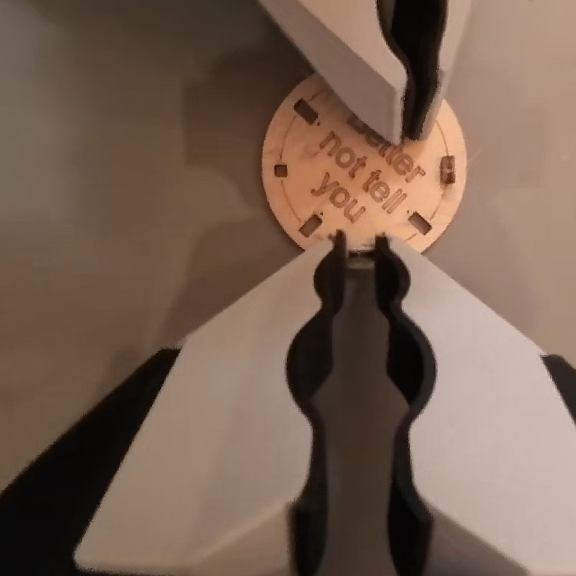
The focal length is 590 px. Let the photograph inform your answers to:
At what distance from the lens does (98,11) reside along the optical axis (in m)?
0.16

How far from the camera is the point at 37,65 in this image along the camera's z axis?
16.4 centimetres

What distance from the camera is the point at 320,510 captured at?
0.08 meters

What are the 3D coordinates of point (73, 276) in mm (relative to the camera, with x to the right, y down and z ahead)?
(-58, -3, 174)

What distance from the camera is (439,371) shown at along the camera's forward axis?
89mm

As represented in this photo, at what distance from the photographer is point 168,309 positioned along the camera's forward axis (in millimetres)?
171

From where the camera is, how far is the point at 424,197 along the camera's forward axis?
0.492 feet

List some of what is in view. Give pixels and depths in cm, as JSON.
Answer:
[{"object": "small wooden disc", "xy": [363, 164], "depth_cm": 15.1}]

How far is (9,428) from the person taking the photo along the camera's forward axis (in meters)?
0.19

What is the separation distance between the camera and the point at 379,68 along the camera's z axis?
0.12 meters

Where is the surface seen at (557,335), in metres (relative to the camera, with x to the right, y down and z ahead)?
(0.075, 0.013, 0.153)
